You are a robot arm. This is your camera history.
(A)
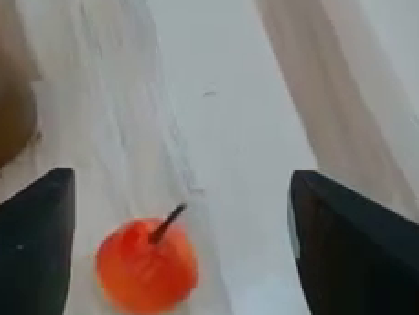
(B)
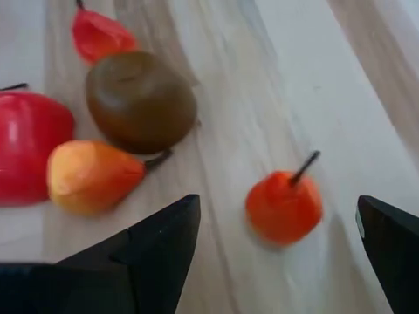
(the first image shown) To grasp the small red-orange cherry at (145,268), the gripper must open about 0.030m.
